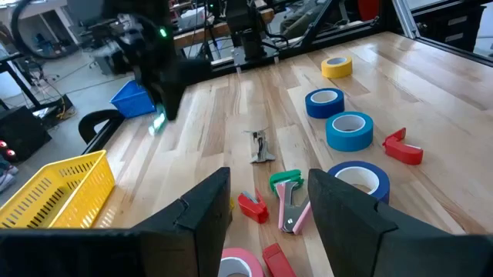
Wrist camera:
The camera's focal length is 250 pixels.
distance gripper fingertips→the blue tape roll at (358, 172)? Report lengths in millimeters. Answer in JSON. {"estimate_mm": 191}
